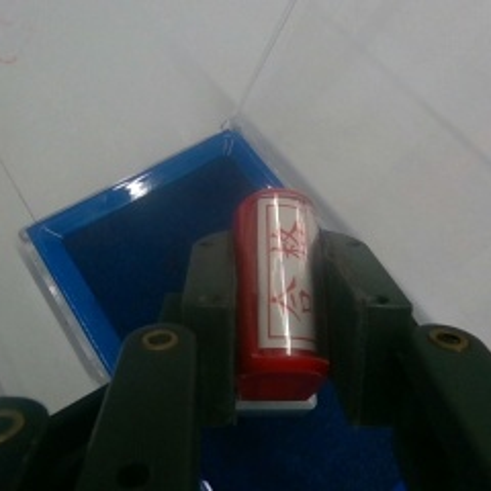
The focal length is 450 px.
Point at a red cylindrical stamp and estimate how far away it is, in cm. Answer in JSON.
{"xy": [281, 363], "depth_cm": 8.5}
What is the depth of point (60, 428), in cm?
6.5
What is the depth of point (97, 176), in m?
0.171
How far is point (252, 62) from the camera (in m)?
0.207
